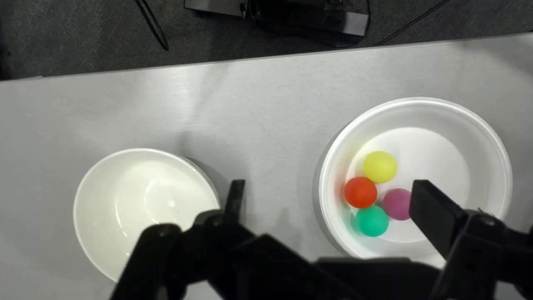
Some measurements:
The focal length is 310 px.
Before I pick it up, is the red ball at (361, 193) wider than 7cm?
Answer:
no
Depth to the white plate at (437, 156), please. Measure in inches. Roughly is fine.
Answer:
15in
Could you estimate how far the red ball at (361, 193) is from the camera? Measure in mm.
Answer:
361mm
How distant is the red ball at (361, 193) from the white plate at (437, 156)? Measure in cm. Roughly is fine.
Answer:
11cm
